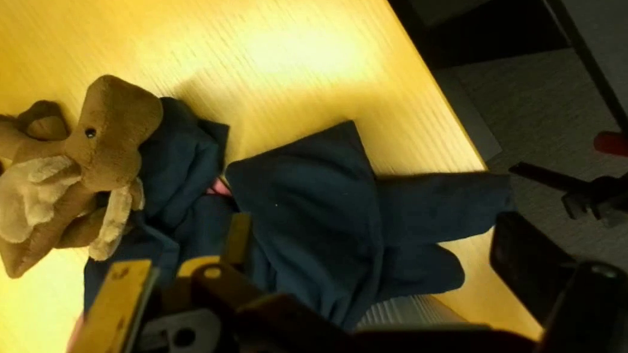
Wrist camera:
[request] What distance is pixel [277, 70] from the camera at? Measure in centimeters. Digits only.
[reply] 36.8
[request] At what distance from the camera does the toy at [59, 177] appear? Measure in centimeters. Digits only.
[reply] 27.4
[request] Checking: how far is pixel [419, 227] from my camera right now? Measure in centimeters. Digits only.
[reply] 36.2
